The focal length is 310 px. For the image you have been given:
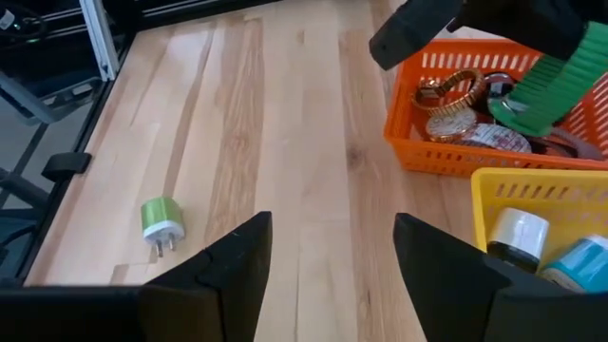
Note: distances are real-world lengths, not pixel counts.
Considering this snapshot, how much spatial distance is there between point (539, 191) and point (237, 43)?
381mm

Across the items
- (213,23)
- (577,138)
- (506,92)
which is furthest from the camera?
(213,23)

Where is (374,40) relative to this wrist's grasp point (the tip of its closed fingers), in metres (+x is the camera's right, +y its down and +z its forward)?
(0.027, -0.089, 0.056)

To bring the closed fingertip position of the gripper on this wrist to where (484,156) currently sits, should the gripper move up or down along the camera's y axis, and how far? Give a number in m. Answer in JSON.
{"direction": "up", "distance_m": 0.030}

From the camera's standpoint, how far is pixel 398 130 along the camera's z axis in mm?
251

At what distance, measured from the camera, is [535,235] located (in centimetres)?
19.4

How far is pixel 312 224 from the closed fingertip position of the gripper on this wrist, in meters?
0.158

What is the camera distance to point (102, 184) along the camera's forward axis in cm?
34.2

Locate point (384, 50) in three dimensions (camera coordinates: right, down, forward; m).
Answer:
(0.042, -0.064, 0.162)

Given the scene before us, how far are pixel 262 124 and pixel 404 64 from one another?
0.156 m

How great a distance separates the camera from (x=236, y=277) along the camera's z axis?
69 millimetres

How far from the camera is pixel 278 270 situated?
25.1cm

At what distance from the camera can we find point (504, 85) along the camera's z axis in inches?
9.78

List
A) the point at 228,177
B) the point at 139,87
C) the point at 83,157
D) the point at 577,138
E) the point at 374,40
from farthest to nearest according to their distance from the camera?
the point at 139,87 → the point at 83,157 → the point at 228,177 → the point at 577,138 → the point at 374,40

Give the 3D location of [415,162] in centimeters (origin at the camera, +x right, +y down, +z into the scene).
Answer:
(8.9, -0.8, 24.9)

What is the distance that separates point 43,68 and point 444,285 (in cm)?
144.3

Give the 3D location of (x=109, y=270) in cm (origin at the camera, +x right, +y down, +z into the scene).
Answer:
(-18.2, 9.1, 28.6)

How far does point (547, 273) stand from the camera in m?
0.194

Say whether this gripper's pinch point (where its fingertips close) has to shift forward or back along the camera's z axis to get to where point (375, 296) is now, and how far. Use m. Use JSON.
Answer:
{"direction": "forward", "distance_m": 0.117}

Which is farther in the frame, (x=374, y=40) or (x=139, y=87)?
(x=139, y=87)

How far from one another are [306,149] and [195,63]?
0.748 feet

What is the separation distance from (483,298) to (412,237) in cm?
3.0

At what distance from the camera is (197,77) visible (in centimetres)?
40.3

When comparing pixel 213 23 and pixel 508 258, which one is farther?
pixel 213 23

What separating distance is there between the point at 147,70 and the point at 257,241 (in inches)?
17.38

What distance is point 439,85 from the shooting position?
11.03 inches
